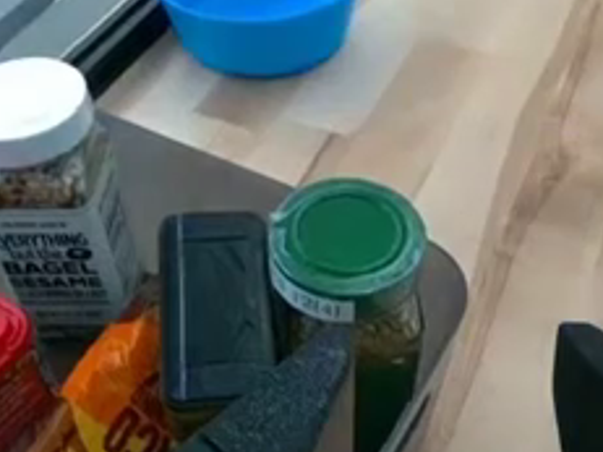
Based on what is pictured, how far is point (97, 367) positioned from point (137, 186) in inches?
2.76

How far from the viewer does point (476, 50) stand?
47.9 centimetres

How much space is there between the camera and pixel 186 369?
0.751 ft

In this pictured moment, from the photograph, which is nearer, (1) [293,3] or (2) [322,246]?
(2) [322,246]

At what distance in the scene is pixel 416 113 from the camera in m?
0.44

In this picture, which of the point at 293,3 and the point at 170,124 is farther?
the point at 293,3

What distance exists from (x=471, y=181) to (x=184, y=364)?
0.22 meters

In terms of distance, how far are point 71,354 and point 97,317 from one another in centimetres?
2.0

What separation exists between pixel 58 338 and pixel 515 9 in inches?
12.85

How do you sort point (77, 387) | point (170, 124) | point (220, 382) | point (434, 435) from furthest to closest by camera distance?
1. point (170, 124)
2. point (434, 435)
3. point (77, 387)
4. point (220, 382)

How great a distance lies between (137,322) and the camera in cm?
31.5

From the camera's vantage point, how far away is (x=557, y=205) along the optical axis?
1.289 ft

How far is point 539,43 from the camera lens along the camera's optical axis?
48.0cm

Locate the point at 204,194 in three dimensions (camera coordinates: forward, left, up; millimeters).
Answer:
(314, 34, 12)

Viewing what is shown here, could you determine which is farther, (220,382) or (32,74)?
(32,74)

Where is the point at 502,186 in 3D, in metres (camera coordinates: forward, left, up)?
(0.403, -0.098, 0.019)

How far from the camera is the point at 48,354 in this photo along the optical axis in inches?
13.72

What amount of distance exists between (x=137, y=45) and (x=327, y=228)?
0.931ft

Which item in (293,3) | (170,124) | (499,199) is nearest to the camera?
(499,199)

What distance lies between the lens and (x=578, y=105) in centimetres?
44.1

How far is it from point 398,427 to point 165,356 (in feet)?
0.22

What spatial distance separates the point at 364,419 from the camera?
24.0 centimetres

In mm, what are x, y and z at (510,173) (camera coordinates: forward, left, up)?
(408, -103, 26)
